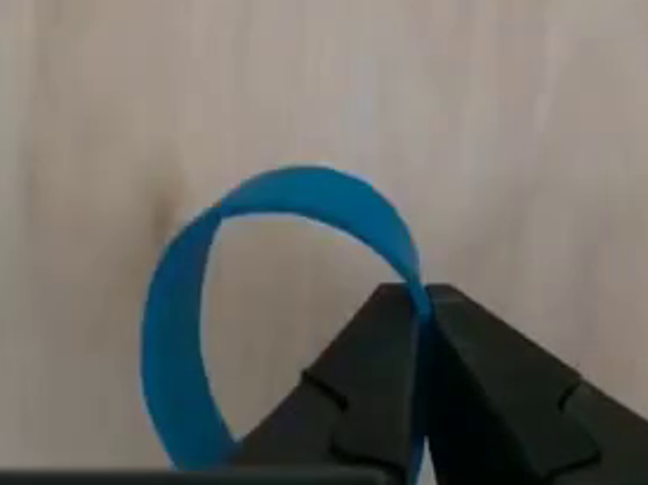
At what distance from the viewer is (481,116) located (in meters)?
0.143

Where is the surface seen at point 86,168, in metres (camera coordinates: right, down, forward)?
(-0.042, -0.013, 0.135)

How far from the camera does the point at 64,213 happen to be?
0.442ft

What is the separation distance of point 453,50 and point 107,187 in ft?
0.226

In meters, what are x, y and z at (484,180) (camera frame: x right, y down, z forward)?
(0.030, -0.012, 0.143)

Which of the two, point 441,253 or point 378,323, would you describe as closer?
point 378,323

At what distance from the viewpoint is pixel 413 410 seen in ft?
0.237

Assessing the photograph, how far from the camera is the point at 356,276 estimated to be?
14.0 cm

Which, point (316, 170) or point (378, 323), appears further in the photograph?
point (316, 170)

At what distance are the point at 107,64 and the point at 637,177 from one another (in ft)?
0.334

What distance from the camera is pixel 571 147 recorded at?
0.145 meters

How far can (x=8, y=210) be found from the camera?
0.439 ft

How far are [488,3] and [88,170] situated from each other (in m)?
0.081

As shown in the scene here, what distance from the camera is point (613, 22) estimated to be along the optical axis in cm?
14.7

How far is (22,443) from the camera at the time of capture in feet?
0.435

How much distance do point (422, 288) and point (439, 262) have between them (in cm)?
3.6

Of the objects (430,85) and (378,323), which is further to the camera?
(430,85)

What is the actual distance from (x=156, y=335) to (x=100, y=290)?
0.013 meters

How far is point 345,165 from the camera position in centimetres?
14.0

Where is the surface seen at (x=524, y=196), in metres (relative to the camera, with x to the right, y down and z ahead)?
(0.038, -0.009, 0.144)

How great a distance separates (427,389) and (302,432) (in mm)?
29
